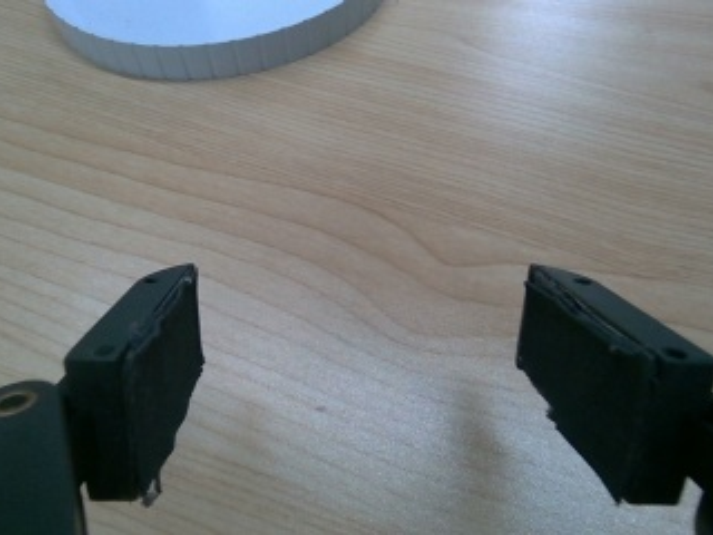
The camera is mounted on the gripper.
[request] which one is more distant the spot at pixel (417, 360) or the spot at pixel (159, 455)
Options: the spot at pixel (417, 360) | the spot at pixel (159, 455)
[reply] the spot at pixel (417, 360)
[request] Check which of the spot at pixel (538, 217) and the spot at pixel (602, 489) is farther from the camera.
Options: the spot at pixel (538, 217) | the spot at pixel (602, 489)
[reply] the spot at pixel (538, 217)
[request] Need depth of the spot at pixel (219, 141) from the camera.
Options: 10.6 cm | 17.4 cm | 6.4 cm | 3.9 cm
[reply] 17.4 cm
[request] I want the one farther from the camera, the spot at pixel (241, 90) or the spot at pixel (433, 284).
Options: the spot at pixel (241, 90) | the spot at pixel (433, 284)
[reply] the spot at pixel (241, 90)
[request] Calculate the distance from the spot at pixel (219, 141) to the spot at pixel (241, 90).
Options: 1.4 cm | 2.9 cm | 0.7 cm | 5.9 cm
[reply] 2.9 cm
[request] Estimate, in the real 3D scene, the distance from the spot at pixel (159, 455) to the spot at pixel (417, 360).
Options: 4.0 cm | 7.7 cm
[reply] 7.7 cm
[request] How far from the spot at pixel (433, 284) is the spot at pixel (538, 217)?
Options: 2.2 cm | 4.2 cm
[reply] 4.2 cm
